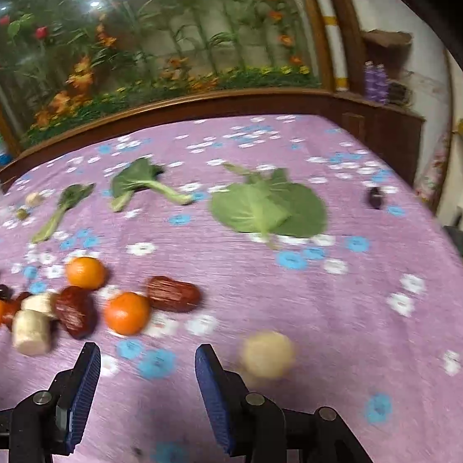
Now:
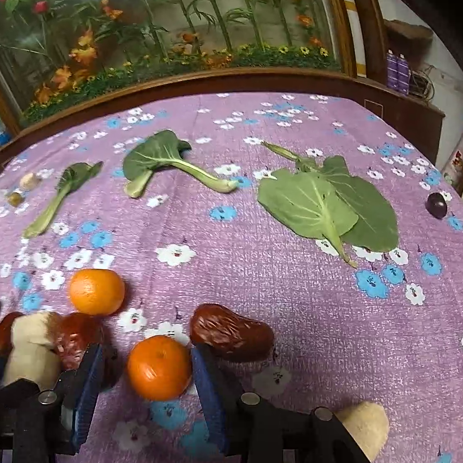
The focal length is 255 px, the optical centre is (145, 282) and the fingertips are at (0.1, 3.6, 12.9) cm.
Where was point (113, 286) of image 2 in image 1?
[97, 269]
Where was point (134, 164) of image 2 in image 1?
[118, 186]
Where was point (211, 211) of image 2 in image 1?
[170, 219]
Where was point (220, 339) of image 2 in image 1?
[163, 296]
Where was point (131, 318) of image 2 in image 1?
[109, 290]
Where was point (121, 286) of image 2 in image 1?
[103, 270]
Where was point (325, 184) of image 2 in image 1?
[262, 192]
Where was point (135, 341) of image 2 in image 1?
[111, 302]
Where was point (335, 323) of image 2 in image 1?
[254, 287]
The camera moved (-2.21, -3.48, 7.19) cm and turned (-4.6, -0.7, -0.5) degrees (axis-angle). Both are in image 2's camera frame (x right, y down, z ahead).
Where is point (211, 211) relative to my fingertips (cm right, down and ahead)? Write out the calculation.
Match in image 1: (170, 219)
Lens distortion: small
With the camera's turn undone = (170, 219) rotated by (4.6, 0.7, 0.5) degrees = (174, 197)
Parallax in x = 174 - 211 = -37 px
Pixels from centre = 174 - 145 = 29 px
Depth = (focal length × move right - pixels from centre × move ahead) / parallax = (255 × (-2.21) - 29 × 7.19) / (-37) = (-563.55 - 208.51) / (-37) = -772.06 / (-37) = 20.9 cm
Right of the camera ≈ 5.7 cm
Down from the camera ≈ -6.2 cm
From the fingertips = (right, down, depth) - fingertips = (5.7, -6.2, 20.9) - (0.1, 3.6, 12.9) = (5.6, -9.8, 8.0) cm
Would the fingertips close on that exact spot? no
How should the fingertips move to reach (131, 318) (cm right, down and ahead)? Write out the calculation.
Match in image 1: (109, 290)
Lens distortion: small
With the camera's turn undone = (109, 290) rotated by (4.6, 0.7, 0.5) degrees = (112, 269)
Parallax in y = 269 - 318 = -49 px
Pixels from centre = 269 - 282 = -13 px
Depth = (focal length × move down - pixels from centre × move ahead) / parallax = (255 × (-3.48) - (-13) × 7.19) / (-49) = (-887.4 - (-93.47)) / (-49) = -793.93 / (-49) = 16.2 cm
Right of the camera = (x - centre x) × depth / focal length = (131 - 145) × 16.2 / 255 = -0.9 cm
Down from the camera = (y - centre y) × depth / focal length = (318 - 282) × 16.2 / 255 = 2.3 cm
From the fingertips = (right, down, depth) - fingertips = (-0.9, 2.3, 16.2) - (0.1, 3.6, 12.9) = (-1.0, -1.3, 3.3) cm
Would the fingertips close on that exact spot? no
